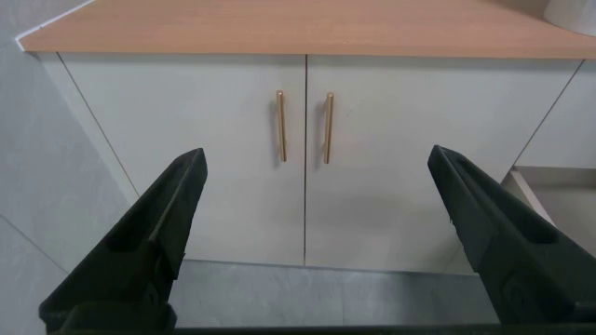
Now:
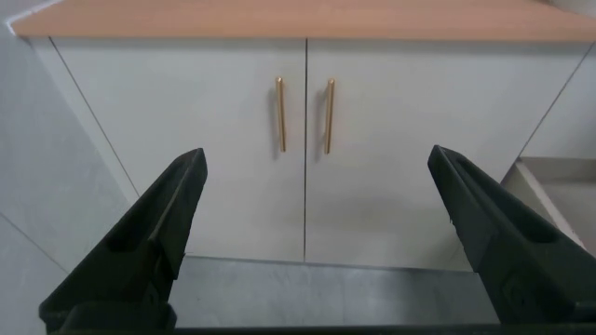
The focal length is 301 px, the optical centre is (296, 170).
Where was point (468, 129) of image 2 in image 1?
[464, 140]
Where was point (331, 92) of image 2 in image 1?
[330, 105]
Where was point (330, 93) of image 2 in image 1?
[329, 106]
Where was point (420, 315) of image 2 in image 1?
[418, 318]
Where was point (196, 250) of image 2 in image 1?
[196, 254]
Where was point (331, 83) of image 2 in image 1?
[331, 96]
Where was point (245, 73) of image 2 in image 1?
[246, 86]
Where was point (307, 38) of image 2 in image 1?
[307, 55]
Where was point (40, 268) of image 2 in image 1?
[48, 274]
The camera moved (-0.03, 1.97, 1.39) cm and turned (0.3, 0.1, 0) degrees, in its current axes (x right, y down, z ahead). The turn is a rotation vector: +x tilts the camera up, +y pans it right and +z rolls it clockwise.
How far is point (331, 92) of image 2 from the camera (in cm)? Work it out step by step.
Same point in image 1: (330, 105)
Lens distortion: small
With the camera's turn undone = (330, 105) rotated by (-0.3, -0.1, 0) degrees = (329, 107)
Parallax in y = 107 - 92 = 15 px
Pixels from centre = 107 - 170 = -63 px
Depth = (focal length * move down - pixels from centre * move ahead) / parallax = (301 * 1.97 - (-63) * 1.39) / 15 = (592.97 - (-87.57)) / 15 = 680.54 / 15 = 45.4 cm
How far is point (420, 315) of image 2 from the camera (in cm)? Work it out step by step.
Same point in image 1: (418, 318)
Lens distortion: small
With the camera's turn undone = (418, 318) rotated by (-0.3, -0.1, 0) degrees = (418, 320)
Parallax in y = 320 - 315 = 5 px, too small to triangulate
Estimated depth ≈ 85.8 cm
